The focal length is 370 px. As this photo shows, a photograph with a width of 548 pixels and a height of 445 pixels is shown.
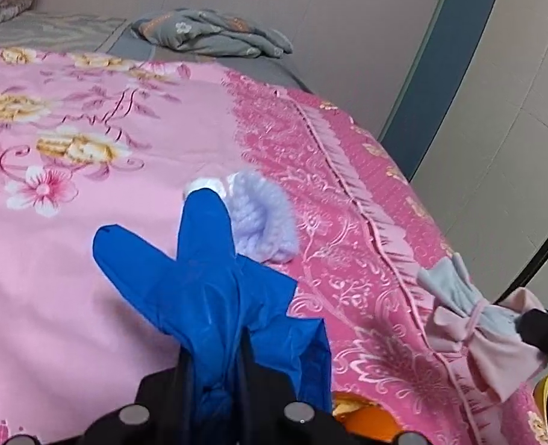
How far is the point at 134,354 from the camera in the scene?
18.6 centimetres

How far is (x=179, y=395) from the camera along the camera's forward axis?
0.267 feet

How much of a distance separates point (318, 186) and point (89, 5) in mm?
1550

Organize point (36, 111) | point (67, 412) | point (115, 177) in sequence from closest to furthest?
point (67, 412), point (115, 177), point (36, 111)

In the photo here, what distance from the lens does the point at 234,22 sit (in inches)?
45.27

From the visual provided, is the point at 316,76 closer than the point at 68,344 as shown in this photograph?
No

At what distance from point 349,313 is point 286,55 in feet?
4.56

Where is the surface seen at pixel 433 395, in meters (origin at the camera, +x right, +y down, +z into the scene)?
(0.122, 0.121, 0.231)

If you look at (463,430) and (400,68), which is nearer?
(463,430)

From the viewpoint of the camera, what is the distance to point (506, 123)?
1107 millimetres

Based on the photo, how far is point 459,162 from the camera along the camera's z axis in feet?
4.38

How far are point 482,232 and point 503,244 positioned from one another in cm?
11.1

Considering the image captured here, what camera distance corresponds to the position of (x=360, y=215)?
0.41 m

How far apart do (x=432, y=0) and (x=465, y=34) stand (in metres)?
0.32

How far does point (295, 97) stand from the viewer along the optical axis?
83.7 centimetres

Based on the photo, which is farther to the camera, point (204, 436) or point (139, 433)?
point (204, 436)

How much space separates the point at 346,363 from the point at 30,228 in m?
0.25

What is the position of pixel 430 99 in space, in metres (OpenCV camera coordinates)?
(0.744, -0.574, 1.550)

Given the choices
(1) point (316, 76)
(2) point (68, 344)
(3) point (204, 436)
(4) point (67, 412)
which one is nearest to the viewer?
(3) point (204, 436)

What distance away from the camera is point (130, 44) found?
38.04 inches

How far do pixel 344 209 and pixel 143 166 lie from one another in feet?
0.71

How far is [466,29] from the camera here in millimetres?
1318

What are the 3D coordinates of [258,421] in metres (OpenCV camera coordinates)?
(-0.002, 0.044, 0.075)
